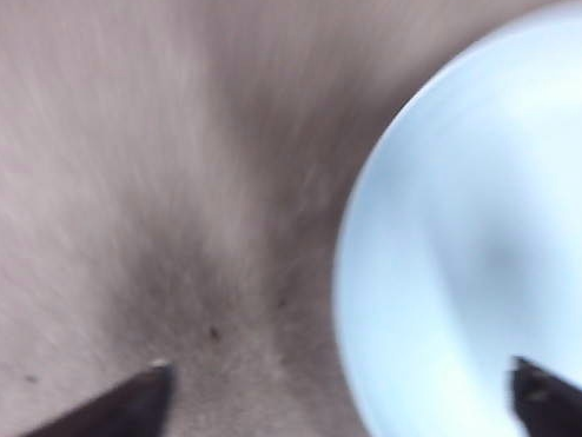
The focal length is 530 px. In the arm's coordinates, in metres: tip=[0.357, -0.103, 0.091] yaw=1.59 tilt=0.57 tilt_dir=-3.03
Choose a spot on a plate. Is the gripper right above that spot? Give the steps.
Plate: at (529, 211)
Going straight down, the gripper lands at: (358, 392)
Gap right in the image ≈ 0.066 m
Gap up in the image ≈ 0.069 m
Image right, in the arm's axes = (cos(yaw), sin(yaw)) = (cos(1.59), sin(1.59)) = (-0.019, 1.000)
Image up, in the arm's axes = (-sin(yaw), cos(yaw)) = (-1.000, -0.019)
Move = gap right × image right + gap up × image up = 0.066 × (-0.019, 1.000) + 0.069 × (-1.000, -0.019) = (-0.070, 0.065) m
Goal = tip + move = (0.357, -0.103) + (-0.070, 0.065) = (0.287, -0.038) m
Distance to move = √((-0.070)² + 0.065²) = 0.096 m
Lined up (within 0.02 m)? 0.096 ≥ 0.02, so no
